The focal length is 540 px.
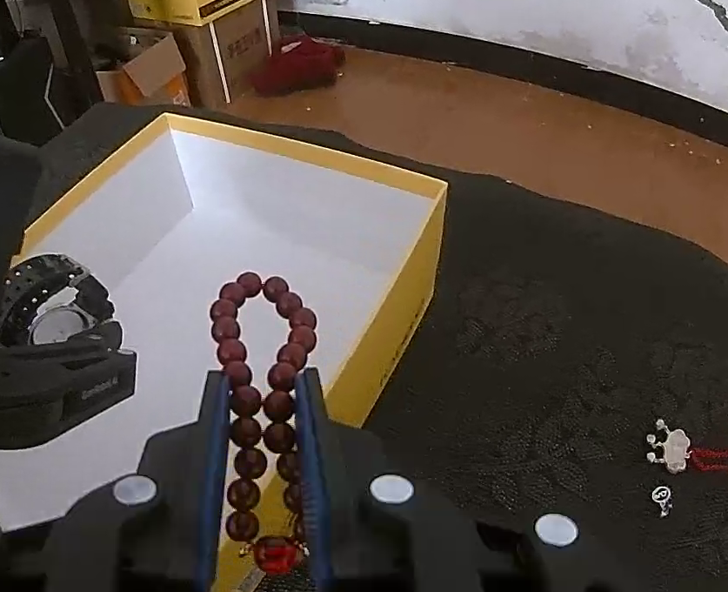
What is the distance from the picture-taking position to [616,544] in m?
0.289

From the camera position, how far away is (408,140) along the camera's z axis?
1.328 meters

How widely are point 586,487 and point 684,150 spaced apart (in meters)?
1.392

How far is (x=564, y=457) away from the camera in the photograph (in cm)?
33.0

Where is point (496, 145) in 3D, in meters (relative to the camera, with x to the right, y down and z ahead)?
(0.351, -0.377, 1.312)

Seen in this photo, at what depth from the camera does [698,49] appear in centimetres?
118.3

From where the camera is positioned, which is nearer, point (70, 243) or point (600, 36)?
point (70, 243)

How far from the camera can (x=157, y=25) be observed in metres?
1.232

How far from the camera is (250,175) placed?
0.408 metres

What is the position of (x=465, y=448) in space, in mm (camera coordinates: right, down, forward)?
(69, 100, 337)

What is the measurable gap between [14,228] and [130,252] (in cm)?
29.3

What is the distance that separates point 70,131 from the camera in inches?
23.01

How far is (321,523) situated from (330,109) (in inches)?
57.20

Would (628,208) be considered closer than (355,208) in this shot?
No

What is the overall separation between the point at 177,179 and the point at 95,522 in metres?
0.417

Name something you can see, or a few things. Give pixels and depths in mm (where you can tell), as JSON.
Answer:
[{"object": "small ring", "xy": [662, 498]}, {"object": "cloth-covered table", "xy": [610, 315], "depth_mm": 403}]

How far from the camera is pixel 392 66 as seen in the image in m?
1.580

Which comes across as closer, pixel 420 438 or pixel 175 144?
pixel 420 438
